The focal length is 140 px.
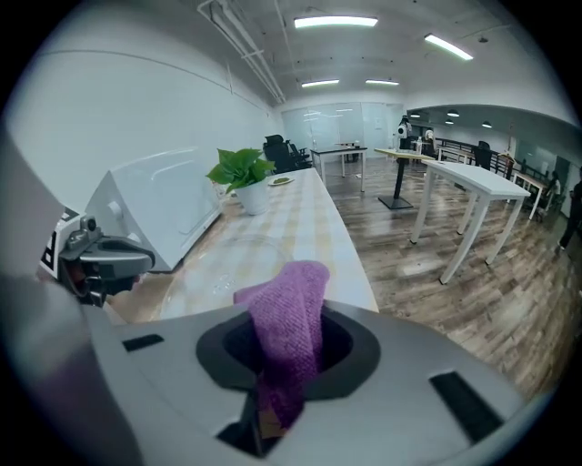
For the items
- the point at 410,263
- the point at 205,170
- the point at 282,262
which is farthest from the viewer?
the point at 410,263

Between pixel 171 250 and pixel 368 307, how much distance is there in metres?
0.382

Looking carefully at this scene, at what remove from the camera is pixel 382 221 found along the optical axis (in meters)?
1.436

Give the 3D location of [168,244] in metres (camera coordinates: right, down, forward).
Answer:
(-0.269, 0.030, 0.246)

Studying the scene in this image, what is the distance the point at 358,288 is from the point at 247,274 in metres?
0.176

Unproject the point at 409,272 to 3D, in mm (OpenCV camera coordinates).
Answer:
(948, 328, 854)

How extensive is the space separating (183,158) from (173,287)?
32.8cm

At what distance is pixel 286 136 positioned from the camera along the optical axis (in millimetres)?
4776

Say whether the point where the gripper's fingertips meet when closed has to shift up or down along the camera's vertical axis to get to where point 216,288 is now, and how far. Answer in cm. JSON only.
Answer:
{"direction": "down", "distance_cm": 4.6}

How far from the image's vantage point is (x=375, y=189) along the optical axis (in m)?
2.192

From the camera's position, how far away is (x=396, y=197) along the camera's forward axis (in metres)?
1.679

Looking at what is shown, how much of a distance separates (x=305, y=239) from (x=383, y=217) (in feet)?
5.438

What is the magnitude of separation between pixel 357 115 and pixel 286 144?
400.4cm

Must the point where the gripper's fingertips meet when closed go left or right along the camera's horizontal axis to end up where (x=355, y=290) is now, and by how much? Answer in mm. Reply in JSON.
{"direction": "right", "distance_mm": 94}

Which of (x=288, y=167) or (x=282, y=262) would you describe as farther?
(x=288, y=167)

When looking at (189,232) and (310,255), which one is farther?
(189,232)

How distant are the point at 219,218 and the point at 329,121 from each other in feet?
18.682

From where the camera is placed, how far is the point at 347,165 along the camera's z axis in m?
4.064

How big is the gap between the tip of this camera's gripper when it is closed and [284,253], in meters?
0.146

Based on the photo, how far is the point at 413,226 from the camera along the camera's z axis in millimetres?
1248

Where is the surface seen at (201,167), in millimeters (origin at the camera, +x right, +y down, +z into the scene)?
(-282, -205, 372)

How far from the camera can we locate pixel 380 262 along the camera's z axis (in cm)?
101.0

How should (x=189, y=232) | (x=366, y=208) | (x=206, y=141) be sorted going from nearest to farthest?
(x=189, y=232)
(x=206, y=141)
(x=366, y=208)

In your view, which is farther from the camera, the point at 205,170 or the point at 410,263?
the point at 410,263

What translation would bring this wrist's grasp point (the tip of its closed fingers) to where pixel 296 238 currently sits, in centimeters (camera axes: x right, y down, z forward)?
(2.2, -3.9, 17.8)

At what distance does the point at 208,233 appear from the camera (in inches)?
15.31

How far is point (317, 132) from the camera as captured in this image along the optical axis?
4.489 m
